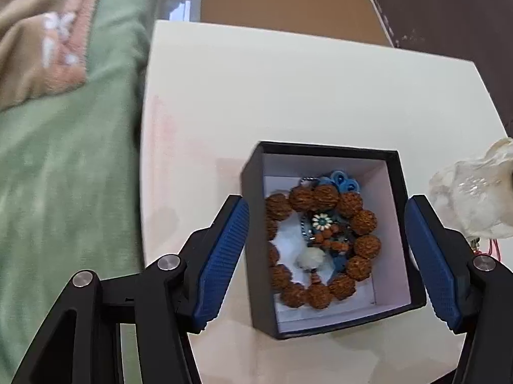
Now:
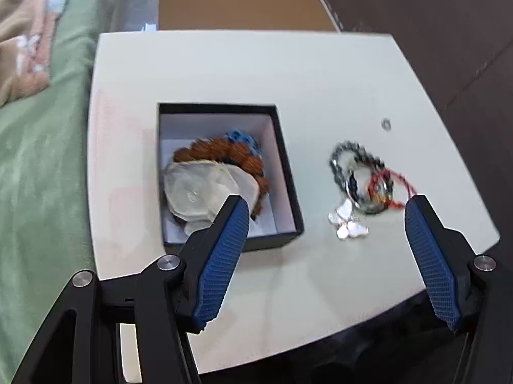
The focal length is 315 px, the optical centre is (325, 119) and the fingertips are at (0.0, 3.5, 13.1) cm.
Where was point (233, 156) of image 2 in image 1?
[343, 210]
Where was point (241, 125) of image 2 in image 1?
[348, 168]
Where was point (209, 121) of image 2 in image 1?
[314, 162]
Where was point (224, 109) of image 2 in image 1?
[334, 153]
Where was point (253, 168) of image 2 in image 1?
[365, 225]
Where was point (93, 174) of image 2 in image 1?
[150, 215]
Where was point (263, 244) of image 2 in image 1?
[373, 315]
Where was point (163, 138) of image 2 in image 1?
[264, 182]
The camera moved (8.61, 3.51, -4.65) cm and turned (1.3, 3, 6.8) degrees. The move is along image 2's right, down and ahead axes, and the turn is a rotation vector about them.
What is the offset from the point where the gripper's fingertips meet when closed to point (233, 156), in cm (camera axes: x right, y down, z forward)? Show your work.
Match in image 1: (343, 210)
Lens distortion: small
Without the rotation = (343, 210) rotated by (-1.3, -3, -6.8) degrees = (338, 216)
Disparity in x = 338 - 233 = 105 px
Pixels from centre = 338 - 325 = 13 px
Depth = (focal length · move right - pixels from centre · move ahead) / disparity = (315 · 8.61 - 13 · (-4.65)) / 105 = (2712.15 - (-60.45)) / 105 = 2772.6 / 105 = 26.4 cm
Right of the camera ≈ -8.0 cm
Down from the camera ≈ 3.3 cm
Offset = (right, down, depth) - fingertips = (-8.0, 3.3, 26.4) - (0.0, 3.5, 13.1) = (-8.0, -0.2, 13.3) cm
Would the fingertips close on that exact spot? no
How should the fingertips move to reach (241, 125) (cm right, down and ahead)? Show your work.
Match in image 1: (348, 168)
Lens distortion: small
Without the rotation = (348, 168) rotated by (-1.3, -3, -6.8) degrees = (338, 173)
Disparity in x = 338 - 241 = 97 px
Pixels from centre = 338 - 325 = 13 px
Depth = (focal length · move right - pixels from centre · move ahead) / disparity = (315 · 8.61 - 13 · (-4.65)) / 97 = (2712.15 - (-60.45)) / 97 = 2772.6 / 97 = 28.6 cm
Right of the camera = (x - centre x) · depth / focal length = (241 - 325) · 28.6 / 315 = -7.6 cm
Down from the camera = (y - centre y) · depth / focal length = (125 - 119) · 28.6 / 315 = 0.5 cm
Offset = (right, down, depth) - fingertips = (-7.6, 0.5, 28.6) - (0.0, 3.5, 13.1) = (-7.6, -3.0, 15.5) cm
Would the fingertips close on that exact spot? no
